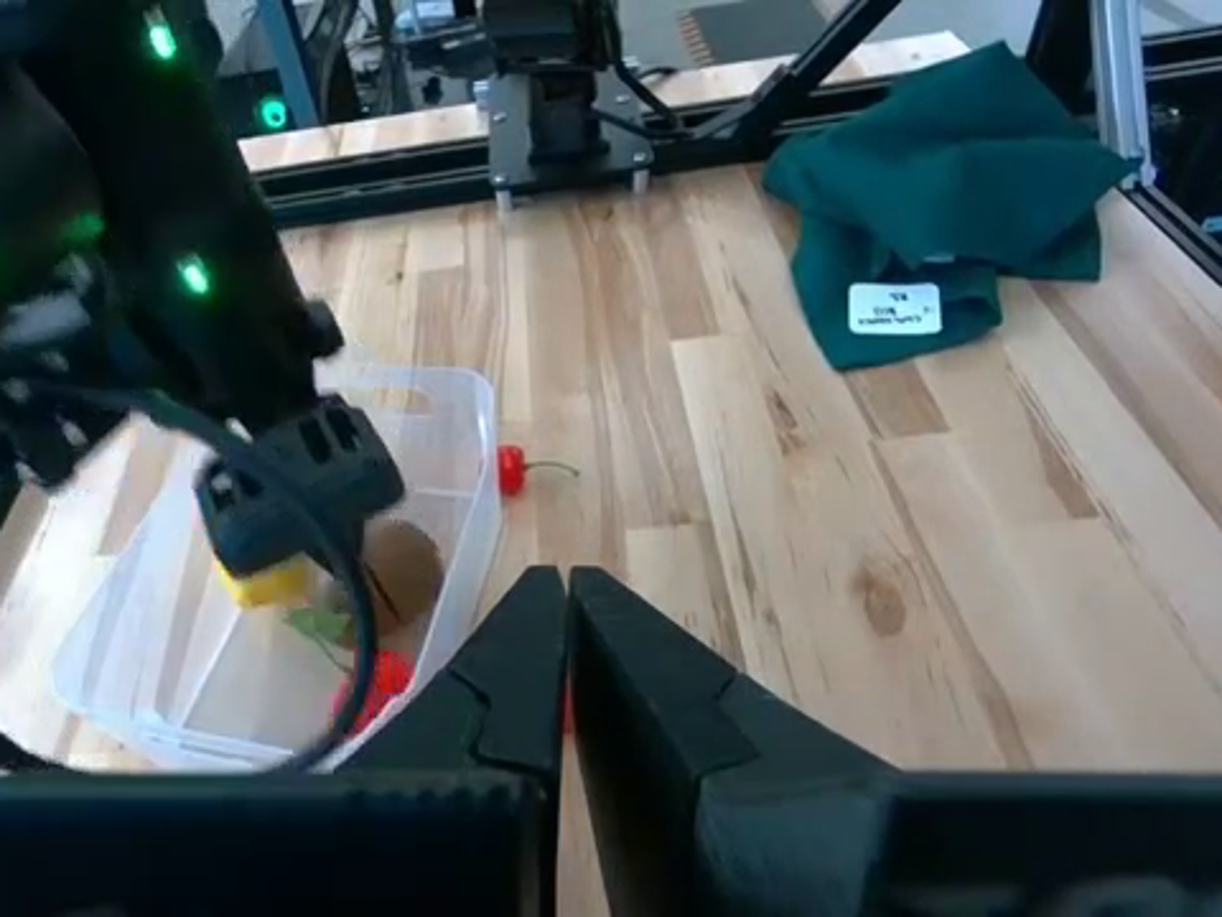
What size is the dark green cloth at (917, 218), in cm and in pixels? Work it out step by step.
Real size: about 20.3 cm
Edge pixels: (795, 279), (1090, 134)
Size in the image = sqrt((1090 - 795)^2 + (279 - 134)^2) = 329 px
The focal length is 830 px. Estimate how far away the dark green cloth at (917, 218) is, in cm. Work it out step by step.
Distance from the camera = focal length * real size / size in the image = 830 * 20.3 / 329 = 51.2 cm
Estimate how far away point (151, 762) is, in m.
0.374
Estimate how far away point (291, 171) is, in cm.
72.0
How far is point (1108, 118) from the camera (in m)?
0.566
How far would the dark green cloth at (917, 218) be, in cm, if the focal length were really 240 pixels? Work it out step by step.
Distance from the camera = focal length * real size / size in the image = 240 * 20.3 / 329 = 14.8 cm
